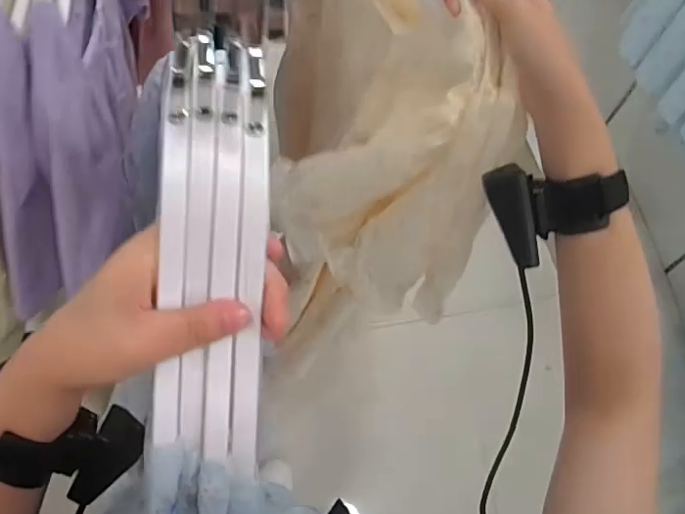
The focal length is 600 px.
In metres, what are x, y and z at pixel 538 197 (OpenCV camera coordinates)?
(0.135, -0.037, 0.394)

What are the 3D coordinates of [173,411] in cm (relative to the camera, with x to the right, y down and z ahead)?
(-7.7, 7.4, 26.9)

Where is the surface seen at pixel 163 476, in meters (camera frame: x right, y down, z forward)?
(-0.079, 0.105, 0.261)

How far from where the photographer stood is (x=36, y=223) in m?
0.34

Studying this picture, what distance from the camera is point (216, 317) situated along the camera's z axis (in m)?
0.26

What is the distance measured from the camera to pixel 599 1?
1812mm

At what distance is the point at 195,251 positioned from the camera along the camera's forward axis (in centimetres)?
26.0

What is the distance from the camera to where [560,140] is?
371 millimetres

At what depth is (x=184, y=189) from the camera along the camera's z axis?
24.7 centimetres

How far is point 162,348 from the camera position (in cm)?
25.4

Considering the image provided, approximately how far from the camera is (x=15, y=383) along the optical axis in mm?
266

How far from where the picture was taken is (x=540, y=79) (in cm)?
35.7
